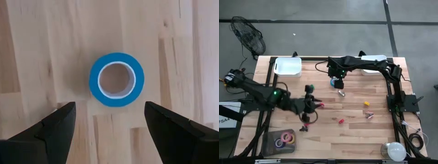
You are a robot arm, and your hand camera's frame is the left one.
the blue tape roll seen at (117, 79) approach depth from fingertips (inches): 3.2
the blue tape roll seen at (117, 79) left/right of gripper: right
